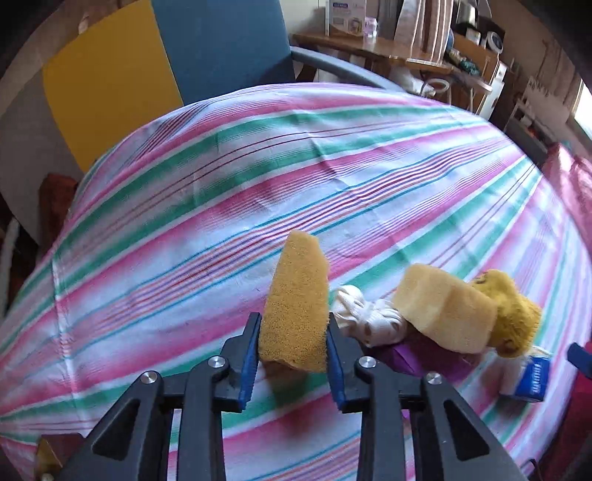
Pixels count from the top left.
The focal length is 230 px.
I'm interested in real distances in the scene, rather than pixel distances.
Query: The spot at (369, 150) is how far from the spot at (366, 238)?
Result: Best guess: 12.4 cm.
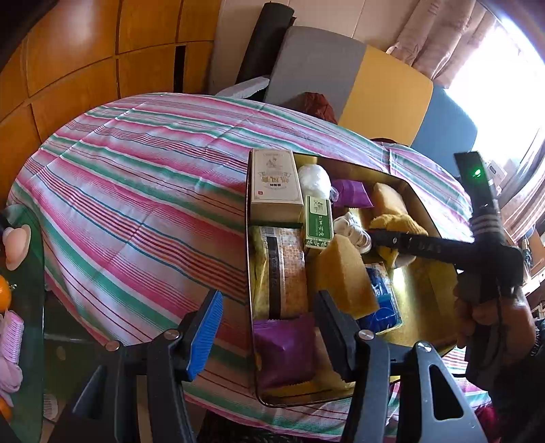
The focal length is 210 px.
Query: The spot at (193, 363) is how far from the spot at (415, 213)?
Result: Best guess: 35.7 cm.
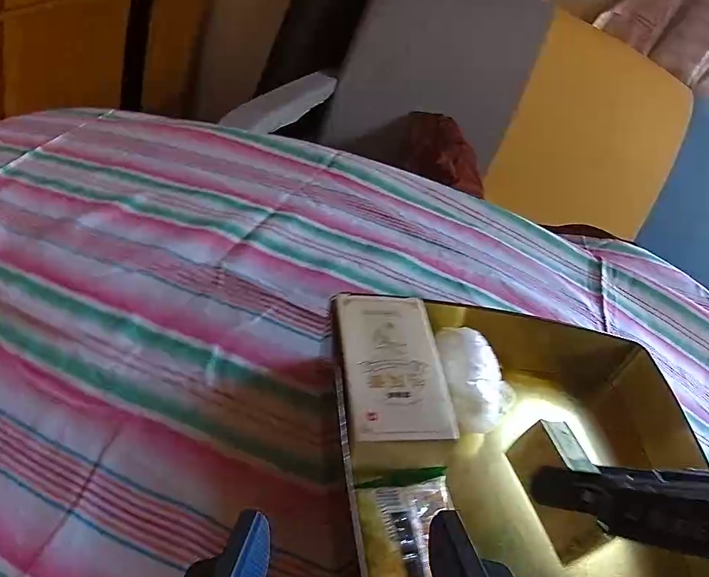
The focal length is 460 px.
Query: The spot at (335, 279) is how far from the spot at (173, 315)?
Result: Best guess: 13.2 cm.
